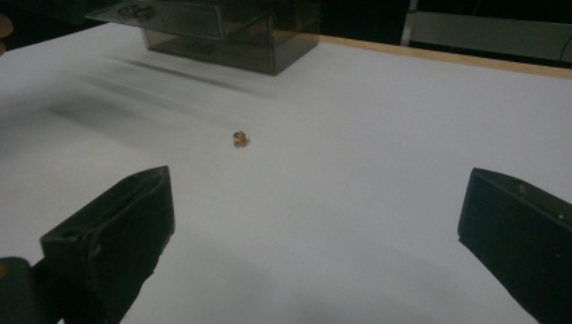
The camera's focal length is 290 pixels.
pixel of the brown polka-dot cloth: No brown polka-dot cloth in view
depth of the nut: 25.7 centimeters
